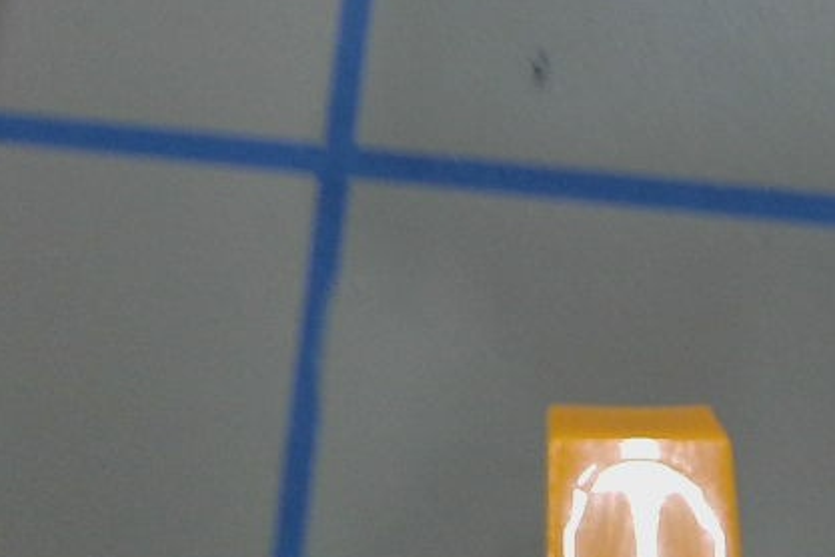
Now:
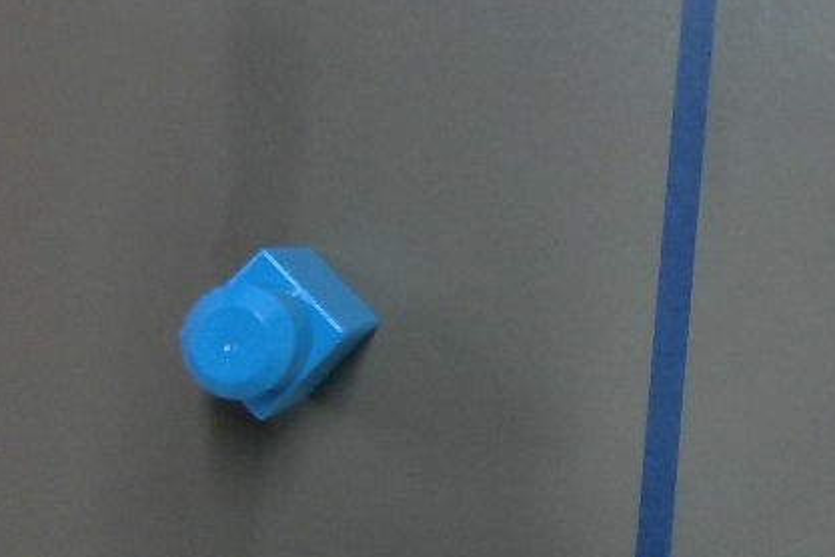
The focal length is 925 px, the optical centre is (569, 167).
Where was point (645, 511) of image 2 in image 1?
out of view
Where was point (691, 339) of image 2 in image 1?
out of view
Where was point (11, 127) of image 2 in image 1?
out of view
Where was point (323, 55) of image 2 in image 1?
out of view
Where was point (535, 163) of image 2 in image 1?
out of view
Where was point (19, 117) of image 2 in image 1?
out of view
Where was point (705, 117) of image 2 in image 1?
out of view
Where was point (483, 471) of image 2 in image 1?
out of view
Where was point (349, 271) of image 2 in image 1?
out of view
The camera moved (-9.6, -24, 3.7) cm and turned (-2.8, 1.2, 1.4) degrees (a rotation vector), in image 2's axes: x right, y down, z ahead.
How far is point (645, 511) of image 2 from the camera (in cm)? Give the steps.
Match in image 1: out of view, so can't triangulate
Estimated depth ≈ 26.6 cm
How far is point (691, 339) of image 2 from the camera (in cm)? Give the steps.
Match in image 1: out of view, so can't triangulate
Estimated depth ≈ 27.0 cm
